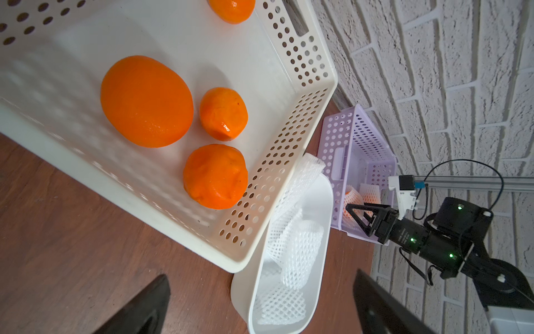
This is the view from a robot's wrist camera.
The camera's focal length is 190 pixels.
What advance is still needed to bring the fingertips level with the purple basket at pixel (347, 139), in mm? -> About 308 mm
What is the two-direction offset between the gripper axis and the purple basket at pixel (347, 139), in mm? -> Right by 174 mm, then down by 30 mm
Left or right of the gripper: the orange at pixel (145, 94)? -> Left
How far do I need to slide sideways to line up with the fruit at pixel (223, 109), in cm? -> Left by 4.7 cm
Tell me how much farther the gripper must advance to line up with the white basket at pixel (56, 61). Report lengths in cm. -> About 12.5 cm
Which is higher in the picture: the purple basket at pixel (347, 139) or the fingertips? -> The purple basket at pixel (347, 139)
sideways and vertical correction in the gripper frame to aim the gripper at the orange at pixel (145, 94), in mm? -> Left by 100 mm, then up by 71 mm
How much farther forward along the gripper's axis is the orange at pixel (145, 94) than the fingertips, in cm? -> About 10.9 cm
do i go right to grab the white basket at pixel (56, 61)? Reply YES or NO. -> NO
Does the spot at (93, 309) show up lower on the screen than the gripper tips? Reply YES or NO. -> YES
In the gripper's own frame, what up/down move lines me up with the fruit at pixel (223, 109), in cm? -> Up by 5.0 cm
